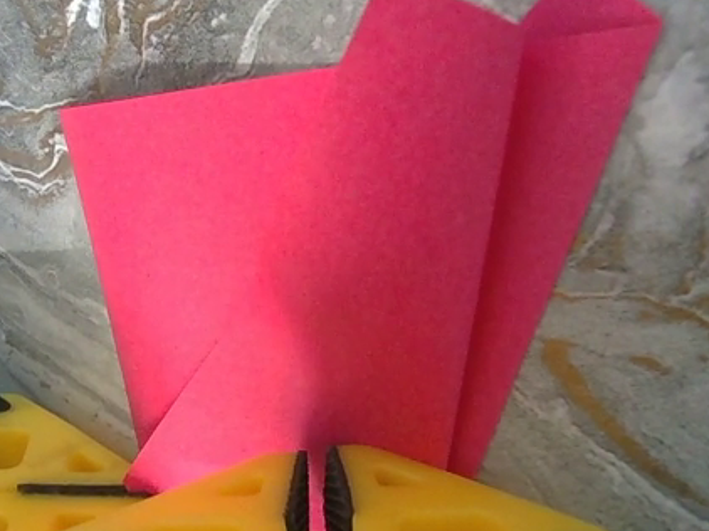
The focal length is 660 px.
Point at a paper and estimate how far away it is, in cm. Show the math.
Location: (333, 246)
Endpoints: (357, 31), (384, 447)
Apparent span = sqrt((384 - 357)**2 + (447 - 31)**2) = 417 px
Actual span ~ 5.3 cm
Distance = focal length * actual span / apparent span = 660 * 5.3 / 417 = 8.4 cm
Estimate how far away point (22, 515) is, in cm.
10.0
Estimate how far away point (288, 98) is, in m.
0.08
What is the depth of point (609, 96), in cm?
6.2
